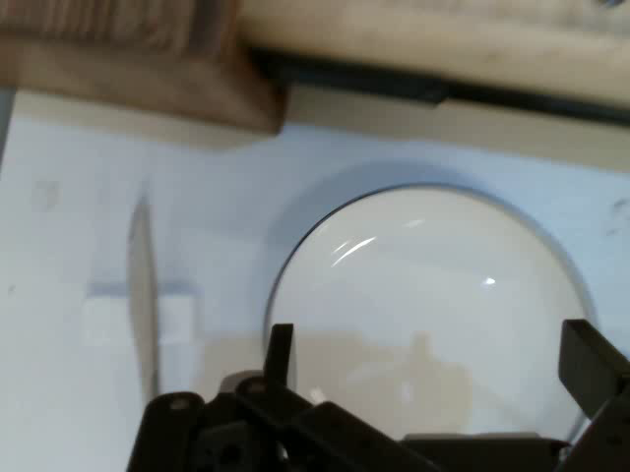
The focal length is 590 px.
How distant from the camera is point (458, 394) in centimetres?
35.0

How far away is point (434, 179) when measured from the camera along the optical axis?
1.196ft

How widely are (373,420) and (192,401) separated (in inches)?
10.04

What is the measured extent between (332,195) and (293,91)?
0.235 ft

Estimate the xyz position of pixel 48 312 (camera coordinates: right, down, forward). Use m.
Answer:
(-0.173, 0.050, 0.391)

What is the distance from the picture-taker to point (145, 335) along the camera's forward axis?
37.9cm

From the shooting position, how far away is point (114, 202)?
1.283 ft

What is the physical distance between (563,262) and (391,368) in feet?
0.386

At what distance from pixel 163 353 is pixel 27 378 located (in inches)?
3.67

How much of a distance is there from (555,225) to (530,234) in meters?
0.017

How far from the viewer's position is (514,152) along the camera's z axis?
14.12 inches

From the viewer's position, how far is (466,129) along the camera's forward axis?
36.4 cm

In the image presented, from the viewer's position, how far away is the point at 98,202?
15.46 inches

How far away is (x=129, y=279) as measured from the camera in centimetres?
38.4

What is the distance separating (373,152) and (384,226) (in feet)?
0.160

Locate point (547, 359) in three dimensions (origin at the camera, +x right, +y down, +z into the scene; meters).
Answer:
(0.133, 0.071, 0.344)

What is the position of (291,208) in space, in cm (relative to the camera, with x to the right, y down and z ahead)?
(-1.5, -1.7, 37.4)

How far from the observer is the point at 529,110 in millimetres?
359
